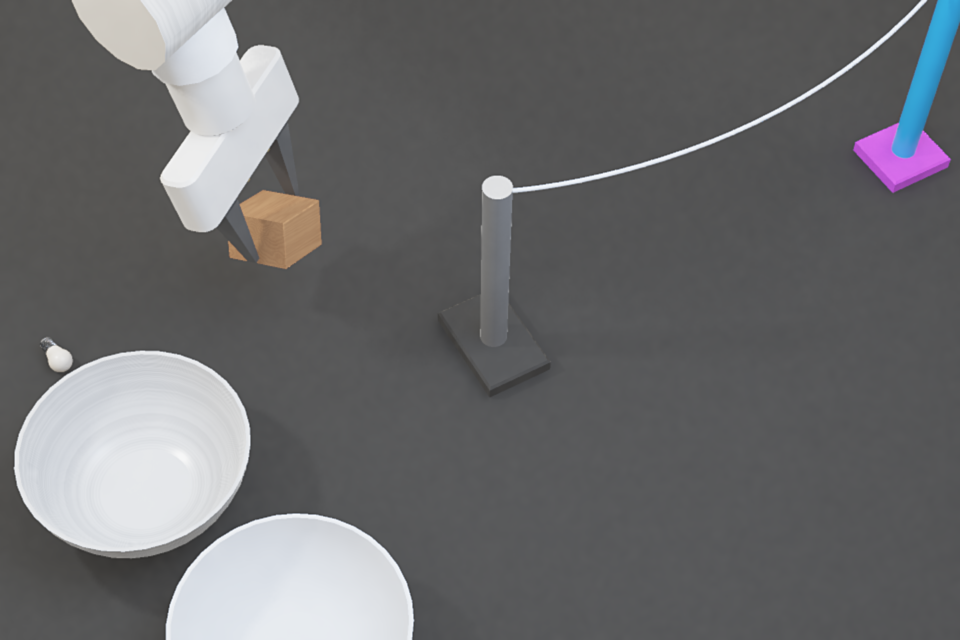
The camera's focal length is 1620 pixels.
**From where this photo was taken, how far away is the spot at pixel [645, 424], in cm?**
136 cm or so.

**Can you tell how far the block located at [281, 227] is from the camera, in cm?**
The camera is 132 cm from the block located at [281, 227].

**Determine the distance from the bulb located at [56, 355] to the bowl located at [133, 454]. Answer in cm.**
12 cm or so.

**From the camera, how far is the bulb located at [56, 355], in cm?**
That's 137 cm.

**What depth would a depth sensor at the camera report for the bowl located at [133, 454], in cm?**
Its depth is about 133 cm.

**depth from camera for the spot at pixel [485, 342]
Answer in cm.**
The camera is 139 cm from the spot at pixel [485, 342].

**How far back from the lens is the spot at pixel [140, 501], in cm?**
That's 131 cm.

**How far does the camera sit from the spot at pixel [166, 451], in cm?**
Approximately 134 cm.

